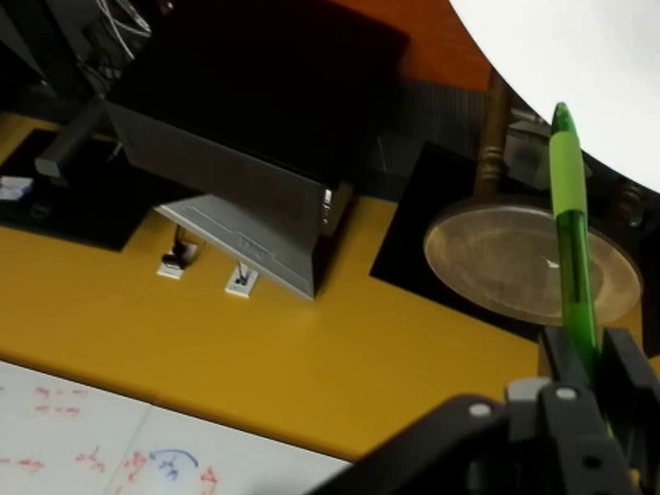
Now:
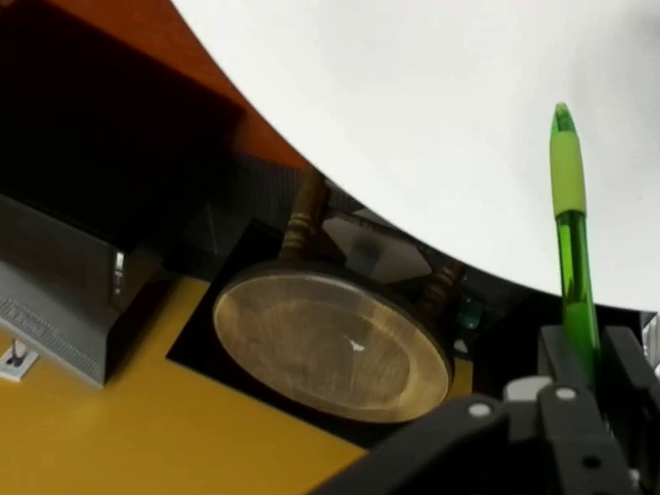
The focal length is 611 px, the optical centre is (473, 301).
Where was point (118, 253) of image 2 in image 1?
[327, 190]
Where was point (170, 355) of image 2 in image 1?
[372, 273]
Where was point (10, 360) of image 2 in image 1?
[238, 280]
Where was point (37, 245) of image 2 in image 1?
[263, 188]
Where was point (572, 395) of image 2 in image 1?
on the gripper
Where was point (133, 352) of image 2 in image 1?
[332, 267]
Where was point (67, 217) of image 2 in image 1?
[285, 162]
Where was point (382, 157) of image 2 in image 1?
[641, 131]
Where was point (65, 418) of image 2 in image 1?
[287, 327]
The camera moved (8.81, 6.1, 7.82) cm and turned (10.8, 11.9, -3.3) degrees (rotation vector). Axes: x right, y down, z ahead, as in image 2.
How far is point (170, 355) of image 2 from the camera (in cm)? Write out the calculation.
In image 1: (372, 273)
Lens distortion: small
Corrected for the turn = (372, 273) rotated by (-10.8, -11.9, 3.3) degrees = (232, 381)
Disparity in x = 232 - 170 = 62 px
Pixels from centre = 232 - 473 = -241 px
Depth = (focal length * move right - pixels from centre * move ahead) / disparity = (611 * 8.81 - (-241) * 7.82) / 62 = (5382.91 - (-1884.62)) / 62 = 7267.53 / 62 = 117.2 cm
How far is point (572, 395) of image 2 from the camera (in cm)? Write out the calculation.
In image 1: it moves with the camera, so can't triangulate
Depth by eye ≈ 12.7 cm
